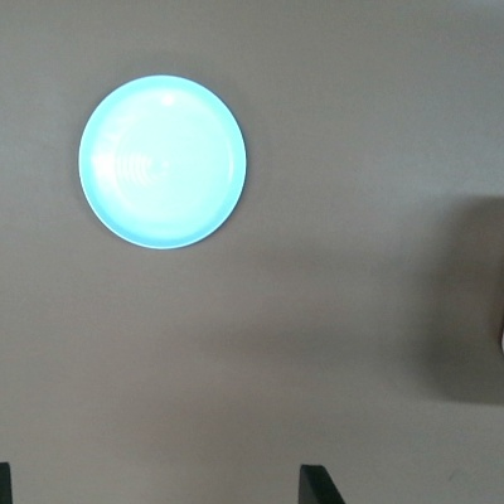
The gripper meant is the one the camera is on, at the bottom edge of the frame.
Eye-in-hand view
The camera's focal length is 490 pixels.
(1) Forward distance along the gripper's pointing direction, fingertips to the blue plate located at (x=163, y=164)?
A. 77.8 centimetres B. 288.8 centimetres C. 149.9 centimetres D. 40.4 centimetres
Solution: D
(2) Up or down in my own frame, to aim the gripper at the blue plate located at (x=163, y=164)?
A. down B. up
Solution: B
